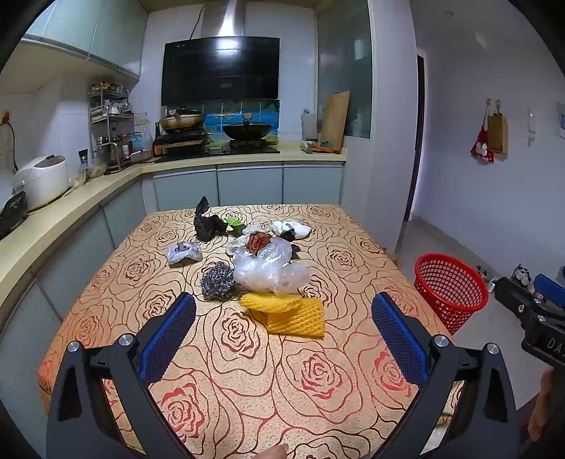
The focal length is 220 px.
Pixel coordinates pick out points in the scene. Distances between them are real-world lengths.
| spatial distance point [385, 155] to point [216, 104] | 122 cm. |
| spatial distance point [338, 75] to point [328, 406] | 158 cm. |
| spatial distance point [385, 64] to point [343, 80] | 38 cm. |
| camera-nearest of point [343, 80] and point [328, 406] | Point [328, 406]. |
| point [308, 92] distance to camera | 146 cm. |
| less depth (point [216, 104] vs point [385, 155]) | Point [385, 155]. |
